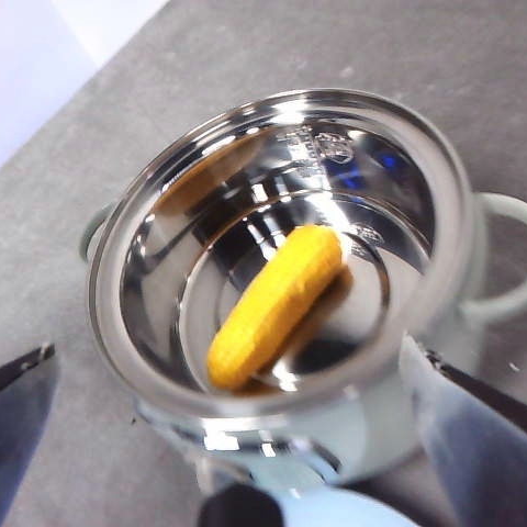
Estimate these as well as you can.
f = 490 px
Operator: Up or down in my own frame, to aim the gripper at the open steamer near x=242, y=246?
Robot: You'd move down.
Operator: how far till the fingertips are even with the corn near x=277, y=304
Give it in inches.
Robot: Looks like 7.0 inches.
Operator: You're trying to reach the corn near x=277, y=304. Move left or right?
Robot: My answer: right.
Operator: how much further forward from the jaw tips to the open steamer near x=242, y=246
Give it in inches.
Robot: Estimated 10.7 inches.
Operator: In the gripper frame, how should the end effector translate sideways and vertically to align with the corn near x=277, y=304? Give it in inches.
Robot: It's 1.1 inches right and 2.8 inches down.
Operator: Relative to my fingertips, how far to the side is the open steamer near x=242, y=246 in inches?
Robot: About 0.3 inches right, I think.
